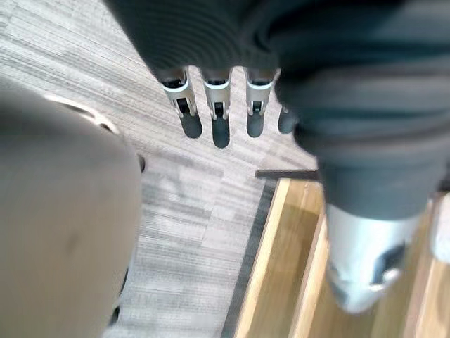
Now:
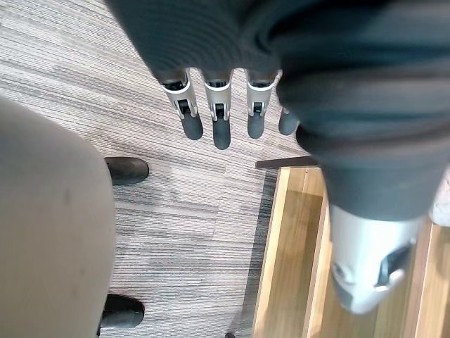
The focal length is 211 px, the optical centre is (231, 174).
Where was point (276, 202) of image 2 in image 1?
[272, 214]
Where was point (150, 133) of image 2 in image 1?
[151, 128]
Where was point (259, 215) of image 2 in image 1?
[253, 225]
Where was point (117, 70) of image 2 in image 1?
[126, 61]
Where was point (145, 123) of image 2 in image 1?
[147, 118]
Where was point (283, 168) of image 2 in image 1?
[282, 180]
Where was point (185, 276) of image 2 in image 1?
[167, 281]
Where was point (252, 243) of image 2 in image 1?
[241, 255]
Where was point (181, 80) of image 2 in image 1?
on the gripper
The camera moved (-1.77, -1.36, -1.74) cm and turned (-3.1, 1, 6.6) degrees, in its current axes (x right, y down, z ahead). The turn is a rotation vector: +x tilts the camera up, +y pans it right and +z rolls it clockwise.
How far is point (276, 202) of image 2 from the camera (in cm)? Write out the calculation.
Same point in image 1: (272, 214)
Lens distortion: small
Without the rotation = (272, 214) rotated by (3.1, -1, -6.6) degrees = (272, 198)
Shift in x = 272 - 276 = -4 px, too small to triangulate
Depth by eye: about 56.8 cm
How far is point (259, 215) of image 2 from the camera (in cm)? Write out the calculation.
Same point in image 1: (253, 225)
Lens distortion: small
Without the rotation = (253, 225) rotated by (3.1, -1, -6.6) degrees = (254, 210)
Shift in x = 254 - 259 = -5 px, too small to triangulate
Depth by eye: about 65.5 cm
